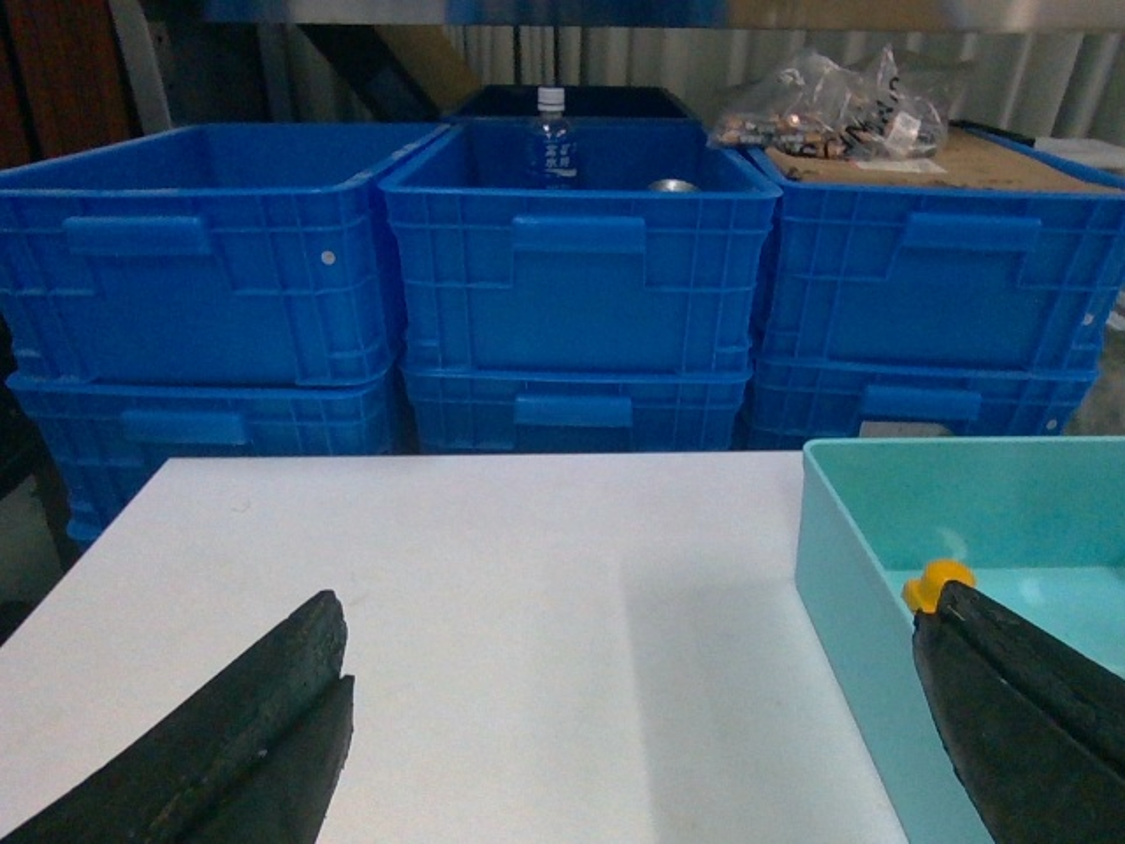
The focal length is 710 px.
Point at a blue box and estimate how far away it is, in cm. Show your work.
Pixel: (610, 276)
Opposite edges: (399, 245), (759, 249)
Size in pixels = √((759 − 399)² + (249 − 245)²) = 360 px
Actual size ≈ 28.9 cm
Distance = focal length × actual size ÷ size in pixels = 710 × 28.9 ÷ 360 = 57.0 cm
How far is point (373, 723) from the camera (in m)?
0.374
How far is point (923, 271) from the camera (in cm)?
60.6
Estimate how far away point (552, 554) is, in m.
0.496
